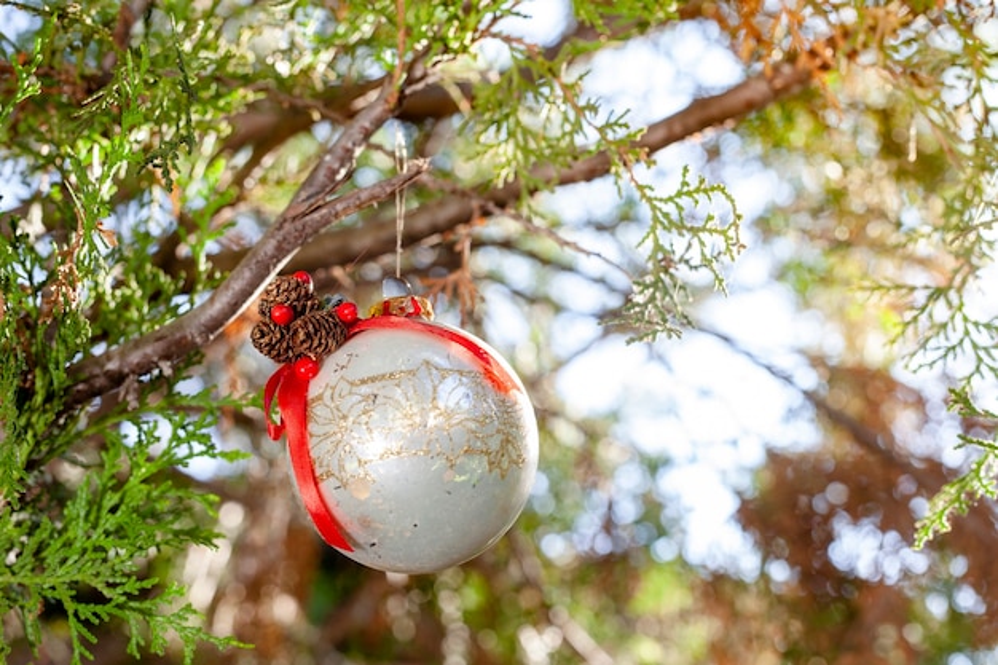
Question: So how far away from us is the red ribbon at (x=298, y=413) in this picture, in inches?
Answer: About 19.9 in.

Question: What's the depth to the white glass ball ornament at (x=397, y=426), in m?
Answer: About 0.491 m.

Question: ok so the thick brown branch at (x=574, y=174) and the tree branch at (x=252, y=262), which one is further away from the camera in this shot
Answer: The thick brown branch.

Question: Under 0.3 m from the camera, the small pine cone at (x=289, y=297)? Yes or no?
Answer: No.

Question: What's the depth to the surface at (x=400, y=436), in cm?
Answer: About 49.0 cm.

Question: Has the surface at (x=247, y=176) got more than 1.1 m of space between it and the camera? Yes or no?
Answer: No.

